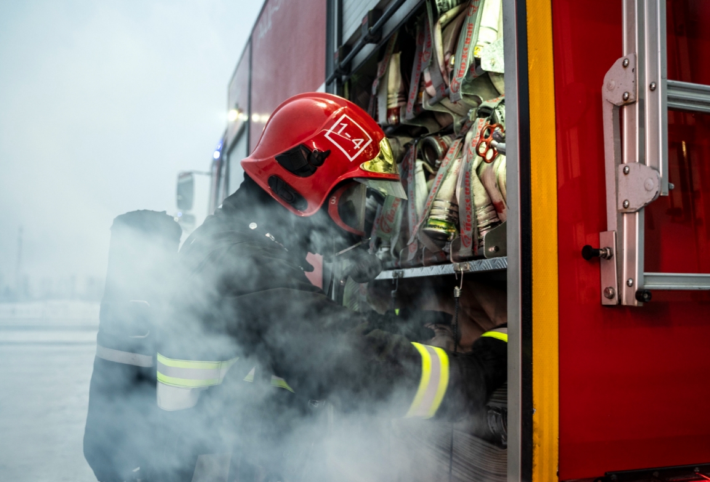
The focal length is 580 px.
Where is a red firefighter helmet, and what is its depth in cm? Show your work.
Location: (322, 157)
Edge pixels: (260, 139), (400, 183)
Size in pixels = √((400 − 260)² + (183 − 139)²) = 147 px
True size ≈ 34.4 cm
Depth = focal length × true size ÷ size in pixels = 580 × 34.4 ÷ 147 = 135.7 cm
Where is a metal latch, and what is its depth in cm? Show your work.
Location: (636, 186)
Edge pixels: (624, 212), (646, 165)
Size in pixels = √((646 − 624)² + (212 − 165)²) = 52 px
True size ≈ 8.0 cm
Depth = focal length × true size ÷ size in pixels = 580 × 8.0 ÷ 52 = 89.2 cm
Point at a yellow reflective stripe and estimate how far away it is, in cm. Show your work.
Location: (191, 372)
Edge pixels: (157, 371), (226, 371)
Size in pixels = 226 − 157 = 69 px
True size ≈ 13.2 cm
Depth = focal length × true size ÷ size in pixels = 580 × 13.2 ÷ 69 = 111.0 cm
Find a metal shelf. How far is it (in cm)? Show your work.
Location: (447, 269)
Edge pixels: (376, 277), (507, 262)
Size in pixels = √((507 − 376)² + (277 − 262)²) = 132 px
True size ≈ 29.5 cm
Depth = focal length × true size ÷ size in pixels = 580 × 29.5 ÷ 132 = 129.6 cm
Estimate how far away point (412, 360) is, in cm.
103.2
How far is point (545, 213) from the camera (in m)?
0.930
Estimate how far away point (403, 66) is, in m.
1.873
